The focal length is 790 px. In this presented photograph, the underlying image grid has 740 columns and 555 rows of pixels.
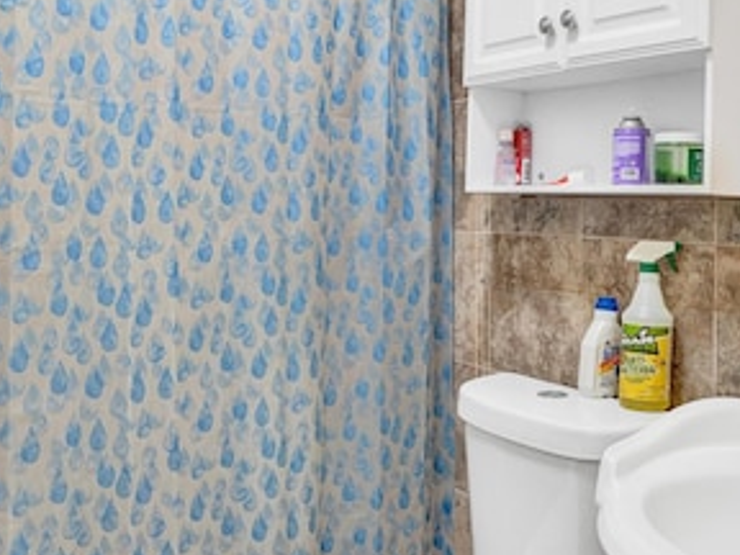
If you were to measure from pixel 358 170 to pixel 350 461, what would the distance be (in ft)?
2.14

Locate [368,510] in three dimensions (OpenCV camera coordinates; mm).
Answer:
(8, 513, 1885)

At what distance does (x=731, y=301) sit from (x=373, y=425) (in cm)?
89

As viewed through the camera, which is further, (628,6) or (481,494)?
(481,494)

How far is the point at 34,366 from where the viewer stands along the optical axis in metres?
1.51

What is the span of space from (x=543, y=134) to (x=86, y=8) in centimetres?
92

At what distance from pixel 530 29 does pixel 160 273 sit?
0.85 meters

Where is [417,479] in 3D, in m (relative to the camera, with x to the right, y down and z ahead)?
(0.12, 0.46, 1.94)

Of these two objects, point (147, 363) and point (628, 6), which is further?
point (147, 363)

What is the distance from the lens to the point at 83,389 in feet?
5.11

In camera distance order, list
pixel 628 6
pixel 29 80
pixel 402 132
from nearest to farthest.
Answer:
pixel 628 6 → pixel 29 80 → pixel 402 132

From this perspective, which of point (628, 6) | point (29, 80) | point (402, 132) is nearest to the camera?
point (628, 6)

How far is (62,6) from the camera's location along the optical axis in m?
1.46

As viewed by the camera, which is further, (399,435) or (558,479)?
(399,435)

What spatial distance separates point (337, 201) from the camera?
1.81 metres

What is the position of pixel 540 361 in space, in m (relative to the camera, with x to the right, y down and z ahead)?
(0.36, 0.17, 1.67)

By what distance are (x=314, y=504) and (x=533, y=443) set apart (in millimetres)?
655

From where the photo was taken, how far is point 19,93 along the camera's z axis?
1.45 meters

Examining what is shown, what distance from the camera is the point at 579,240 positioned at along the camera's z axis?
1559 millimetres

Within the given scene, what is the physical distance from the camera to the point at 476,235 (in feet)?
6.04

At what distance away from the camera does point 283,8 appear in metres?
1.68

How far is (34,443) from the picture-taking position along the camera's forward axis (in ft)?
4.99

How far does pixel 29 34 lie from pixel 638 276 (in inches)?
45.8
